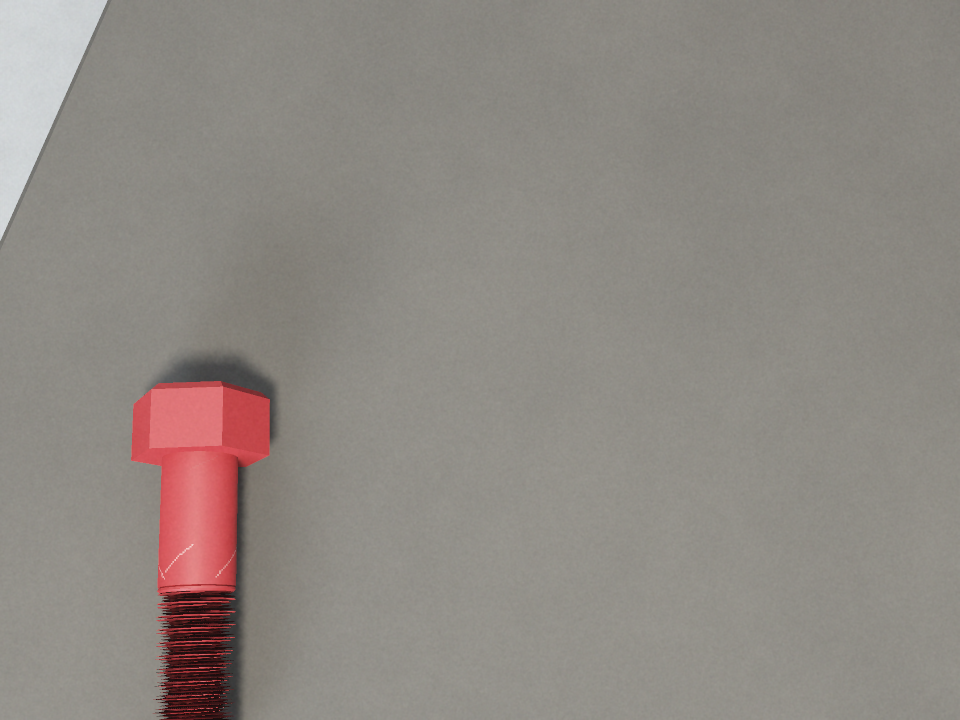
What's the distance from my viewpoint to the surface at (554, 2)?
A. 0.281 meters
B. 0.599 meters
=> A.
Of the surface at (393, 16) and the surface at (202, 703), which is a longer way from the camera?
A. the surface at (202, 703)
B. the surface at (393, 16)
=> B.
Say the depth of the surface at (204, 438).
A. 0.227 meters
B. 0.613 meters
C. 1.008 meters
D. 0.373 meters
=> A.
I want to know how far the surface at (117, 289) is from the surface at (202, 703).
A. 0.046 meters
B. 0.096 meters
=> B.
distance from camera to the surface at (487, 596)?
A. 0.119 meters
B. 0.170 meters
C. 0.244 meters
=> C.
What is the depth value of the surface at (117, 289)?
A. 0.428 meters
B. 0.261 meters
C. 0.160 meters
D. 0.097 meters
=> B.
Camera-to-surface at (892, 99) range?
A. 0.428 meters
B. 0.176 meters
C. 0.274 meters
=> C.
